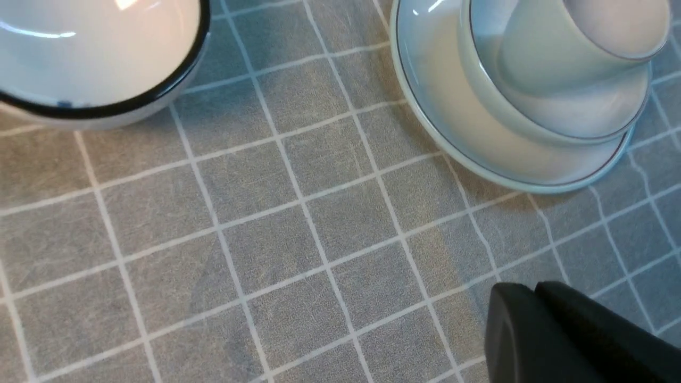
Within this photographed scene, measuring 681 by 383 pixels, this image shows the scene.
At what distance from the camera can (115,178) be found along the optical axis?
0.242m

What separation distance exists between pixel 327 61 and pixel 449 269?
0.144m

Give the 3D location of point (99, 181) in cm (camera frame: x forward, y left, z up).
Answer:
(23.9, 12.0, 0.8)

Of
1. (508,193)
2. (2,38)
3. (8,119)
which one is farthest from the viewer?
(508,193)

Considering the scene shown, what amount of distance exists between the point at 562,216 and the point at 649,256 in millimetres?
73

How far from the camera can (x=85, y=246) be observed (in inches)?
9.07

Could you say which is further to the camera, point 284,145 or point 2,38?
point 284,145

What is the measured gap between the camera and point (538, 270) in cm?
29.9

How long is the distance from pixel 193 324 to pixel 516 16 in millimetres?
243

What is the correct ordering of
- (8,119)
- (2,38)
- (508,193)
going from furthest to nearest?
(508,193) > (8,119) > (2,38)

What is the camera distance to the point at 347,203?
27.5 cm

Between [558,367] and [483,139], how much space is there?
0.225 meters

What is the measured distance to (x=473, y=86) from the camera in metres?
0.273

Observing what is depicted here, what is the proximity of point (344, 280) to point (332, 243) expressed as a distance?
21mm

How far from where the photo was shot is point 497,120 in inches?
11.41

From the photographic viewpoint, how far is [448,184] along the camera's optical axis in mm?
293

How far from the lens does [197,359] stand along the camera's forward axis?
0.231 meters

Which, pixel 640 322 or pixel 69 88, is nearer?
pixel 69 88

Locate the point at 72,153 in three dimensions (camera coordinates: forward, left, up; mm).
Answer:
(239, 133, 22)

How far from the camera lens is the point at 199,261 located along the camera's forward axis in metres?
0.242

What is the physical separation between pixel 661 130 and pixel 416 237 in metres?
0.223

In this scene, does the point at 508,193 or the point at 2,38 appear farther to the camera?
the point at 508,193

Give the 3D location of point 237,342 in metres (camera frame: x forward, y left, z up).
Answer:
(0.238, 0.052, -0.072)
